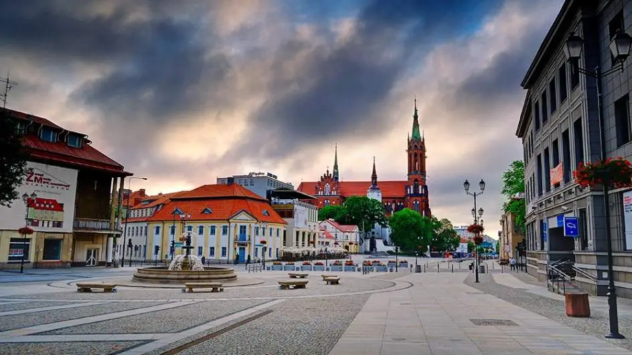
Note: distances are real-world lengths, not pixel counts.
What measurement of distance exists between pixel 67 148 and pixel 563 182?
47027 millimetres

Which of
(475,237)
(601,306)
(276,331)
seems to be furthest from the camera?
(475,237)

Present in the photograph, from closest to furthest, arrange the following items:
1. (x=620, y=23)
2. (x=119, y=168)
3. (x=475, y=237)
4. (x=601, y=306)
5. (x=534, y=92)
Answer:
(x=601, y=306), (x=620, y=23), (x=534, y=92), (x=475, y=237), (x=119, y=168)

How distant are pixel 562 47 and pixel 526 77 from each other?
875 centimetres

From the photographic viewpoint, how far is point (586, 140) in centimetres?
2391

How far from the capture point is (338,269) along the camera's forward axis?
5228cm

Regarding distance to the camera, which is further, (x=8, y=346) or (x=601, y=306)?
(x=601, y=306)

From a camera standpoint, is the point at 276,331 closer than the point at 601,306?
Yes

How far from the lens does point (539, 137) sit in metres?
35.8

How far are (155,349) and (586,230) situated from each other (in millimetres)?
22760

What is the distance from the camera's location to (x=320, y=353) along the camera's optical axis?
32.5 ft

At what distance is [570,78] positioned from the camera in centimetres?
2692

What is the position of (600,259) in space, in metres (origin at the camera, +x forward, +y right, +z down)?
(22.48, 13.24, 3.84)

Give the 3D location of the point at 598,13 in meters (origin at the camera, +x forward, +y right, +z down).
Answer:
(23.81, 13.92, -8.12)

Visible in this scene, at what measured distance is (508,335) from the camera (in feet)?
39.8

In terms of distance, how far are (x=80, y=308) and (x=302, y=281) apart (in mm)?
13029

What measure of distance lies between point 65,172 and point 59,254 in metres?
8.36

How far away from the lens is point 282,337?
11984 millimetres

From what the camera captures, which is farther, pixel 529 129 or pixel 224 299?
pixel 529 129

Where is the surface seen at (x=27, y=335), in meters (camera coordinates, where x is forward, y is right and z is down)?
(11.71, -6.99, 3.85)

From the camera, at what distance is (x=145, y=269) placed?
3048 cm

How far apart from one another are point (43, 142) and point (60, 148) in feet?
6.38

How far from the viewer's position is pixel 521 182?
65125 millimetres
